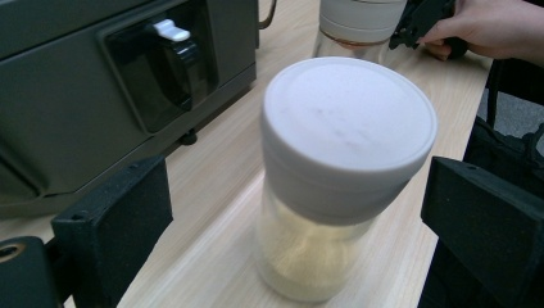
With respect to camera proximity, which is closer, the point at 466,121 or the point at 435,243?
the point at 435,243

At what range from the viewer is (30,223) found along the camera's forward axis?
0.700 feet

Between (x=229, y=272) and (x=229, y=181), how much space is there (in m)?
0.080

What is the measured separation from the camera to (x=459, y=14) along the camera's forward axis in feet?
1.091

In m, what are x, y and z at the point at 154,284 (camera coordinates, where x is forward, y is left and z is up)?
(0.187, 0.080, -0.088)

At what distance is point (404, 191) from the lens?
248 millimetres

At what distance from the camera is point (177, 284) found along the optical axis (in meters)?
0.188

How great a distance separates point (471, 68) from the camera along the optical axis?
0.387 meters

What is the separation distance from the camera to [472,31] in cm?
33.0

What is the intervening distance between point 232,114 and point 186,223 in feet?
0.449

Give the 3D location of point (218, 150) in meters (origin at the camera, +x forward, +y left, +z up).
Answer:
(0.273, 0.052, 0.003)

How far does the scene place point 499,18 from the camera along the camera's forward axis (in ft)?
1.045

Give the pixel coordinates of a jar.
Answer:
(362, 25)

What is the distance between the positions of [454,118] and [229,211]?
0.270 m

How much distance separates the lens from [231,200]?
0.771ft

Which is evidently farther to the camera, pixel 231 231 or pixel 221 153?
pixel 221 153

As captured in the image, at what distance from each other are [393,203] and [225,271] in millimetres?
149

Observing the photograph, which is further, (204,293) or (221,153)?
(221,153)
